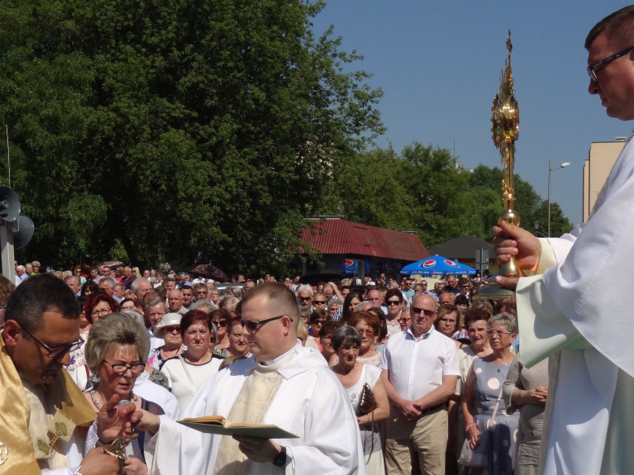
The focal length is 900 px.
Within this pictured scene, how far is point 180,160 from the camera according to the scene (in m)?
30.8

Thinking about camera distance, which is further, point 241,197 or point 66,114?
point 241,197

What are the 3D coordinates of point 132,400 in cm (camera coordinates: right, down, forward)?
(-100, 88, 481)

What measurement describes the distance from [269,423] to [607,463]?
176 centimetres

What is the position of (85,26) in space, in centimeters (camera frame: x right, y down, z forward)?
(-858, -785, 3298)

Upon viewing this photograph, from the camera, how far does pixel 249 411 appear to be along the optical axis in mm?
4496

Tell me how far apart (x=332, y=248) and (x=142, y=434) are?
171 feet

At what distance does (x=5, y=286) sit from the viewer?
7.57m

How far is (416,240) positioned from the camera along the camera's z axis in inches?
2766

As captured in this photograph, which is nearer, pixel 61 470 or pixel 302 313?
pixel 61 470

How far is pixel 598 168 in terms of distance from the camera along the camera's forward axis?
39.6 m

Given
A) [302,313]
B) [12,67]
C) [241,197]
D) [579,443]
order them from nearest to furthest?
[579,443] < [302,313] < [12,67] < [241,197]

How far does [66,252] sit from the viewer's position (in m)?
33.1

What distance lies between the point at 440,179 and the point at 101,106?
1940 inches

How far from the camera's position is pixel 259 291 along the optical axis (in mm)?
4677

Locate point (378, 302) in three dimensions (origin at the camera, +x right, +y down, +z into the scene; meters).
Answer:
(0.92, 0.98, 13.48)

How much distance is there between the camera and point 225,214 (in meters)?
33.8

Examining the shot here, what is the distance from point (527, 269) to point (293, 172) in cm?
3226

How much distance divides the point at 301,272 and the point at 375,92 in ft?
61.2

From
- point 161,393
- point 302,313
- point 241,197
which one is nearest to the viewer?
point 161,393

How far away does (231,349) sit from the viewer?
25.1ft

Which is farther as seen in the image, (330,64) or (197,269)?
(330,64)

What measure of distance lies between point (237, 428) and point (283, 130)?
31.3 meters
